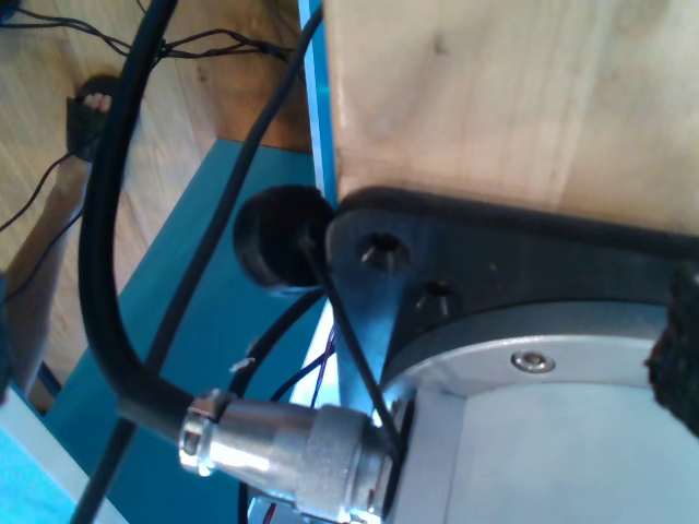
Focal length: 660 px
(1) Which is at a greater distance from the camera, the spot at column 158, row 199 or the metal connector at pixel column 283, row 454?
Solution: The spot at column 158, row 199 is farther.
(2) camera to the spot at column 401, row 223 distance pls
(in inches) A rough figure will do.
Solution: It's roughly 5 inches from the lens.
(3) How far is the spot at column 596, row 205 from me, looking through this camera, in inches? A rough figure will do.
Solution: 5 inches.
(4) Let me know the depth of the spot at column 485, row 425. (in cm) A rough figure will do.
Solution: 14 centimeters from the camera.
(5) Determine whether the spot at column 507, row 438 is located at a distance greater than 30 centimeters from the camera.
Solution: No
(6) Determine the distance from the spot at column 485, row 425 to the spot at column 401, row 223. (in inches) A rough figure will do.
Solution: Approximately 2 inches.
